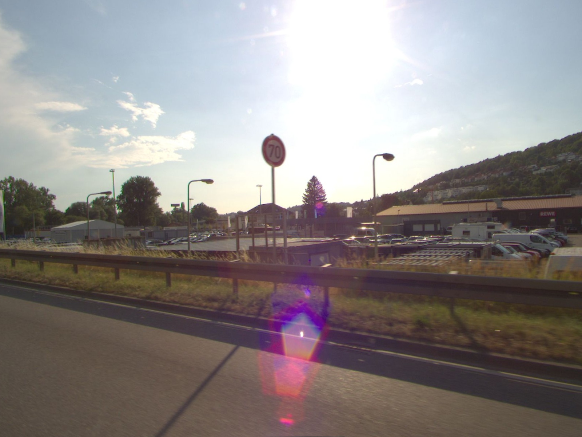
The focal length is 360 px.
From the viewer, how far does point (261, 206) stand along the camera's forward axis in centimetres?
6364

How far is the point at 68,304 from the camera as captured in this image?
7280mm

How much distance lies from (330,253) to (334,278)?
11.2 meters

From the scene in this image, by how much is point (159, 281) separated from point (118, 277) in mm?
1154

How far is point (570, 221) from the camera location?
71248mm

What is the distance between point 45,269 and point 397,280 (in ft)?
36.7

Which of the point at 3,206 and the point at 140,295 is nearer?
the point at 140,295

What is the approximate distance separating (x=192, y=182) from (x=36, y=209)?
88.4 feet

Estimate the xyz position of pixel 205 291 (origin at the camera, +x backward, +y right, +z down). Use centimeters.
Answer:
(-733, -173, 142)

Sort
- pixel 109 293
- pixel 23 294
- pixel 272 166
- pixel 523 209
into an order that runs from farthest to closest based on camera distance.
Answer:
pixel 523 209
pixel 23 294
pixel 109 293
pixel 272 166

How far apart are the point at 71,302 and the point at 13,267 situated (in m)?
6.55

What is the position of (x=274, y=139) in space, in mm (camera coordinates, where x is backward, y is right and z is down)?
(-7171, -309, -1516)

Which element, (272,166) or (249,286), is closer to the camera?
(272,166)

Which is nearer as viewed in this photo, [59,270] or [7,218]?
[59,270]

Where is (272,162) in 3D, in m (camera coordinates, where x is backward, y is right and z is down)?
(-7.09, -0.35, -1.06)

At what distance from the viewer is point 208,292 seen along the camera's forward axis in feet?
23.4

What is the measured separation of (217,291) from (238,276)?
0.82 meters

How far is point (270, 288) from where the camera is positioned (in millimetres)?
8139

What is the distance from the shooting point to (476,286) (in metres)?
4.37

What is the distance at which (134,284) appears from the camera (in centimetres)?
826

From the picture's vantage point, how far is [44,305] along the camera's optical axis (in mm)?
7326

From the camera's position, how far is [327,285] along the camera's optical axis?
5492mm

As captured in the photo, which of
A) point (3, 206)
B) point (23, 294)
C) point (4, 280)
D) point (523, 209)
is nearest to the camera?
point (23, 294)
